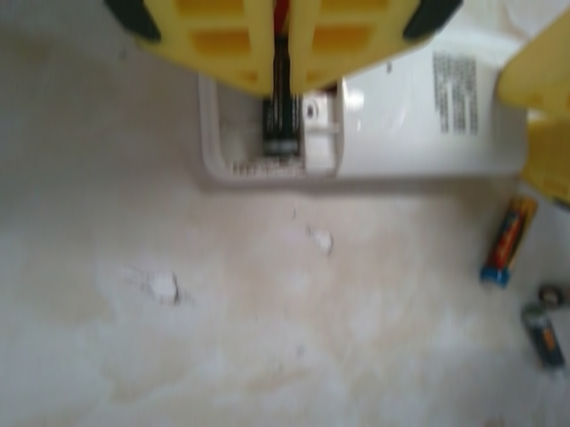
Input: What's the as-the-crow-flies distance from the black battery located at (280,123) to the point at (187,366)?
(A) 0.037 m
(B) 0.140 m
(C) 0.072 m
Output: C
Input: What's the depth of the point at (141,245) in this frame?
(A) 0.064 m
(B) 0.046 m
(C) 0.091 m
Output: C
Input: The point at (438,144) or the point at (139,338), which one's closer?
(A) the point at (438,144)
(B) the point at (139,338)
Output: B
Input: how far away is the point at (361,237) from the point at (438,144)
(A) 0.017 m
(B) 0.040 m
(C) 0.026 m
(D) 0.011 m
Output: B
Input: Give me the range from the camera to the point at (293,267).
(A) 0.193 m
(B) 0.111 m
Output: B
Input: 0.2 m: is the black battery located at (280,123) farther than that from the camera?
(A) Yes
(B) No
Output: B
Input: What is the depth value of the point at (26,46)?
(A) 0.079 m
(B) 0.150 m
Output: A
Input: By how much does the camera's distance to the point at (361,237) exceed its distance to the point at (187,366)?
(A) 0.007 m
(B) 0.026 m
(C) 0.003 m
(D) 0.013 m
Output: B
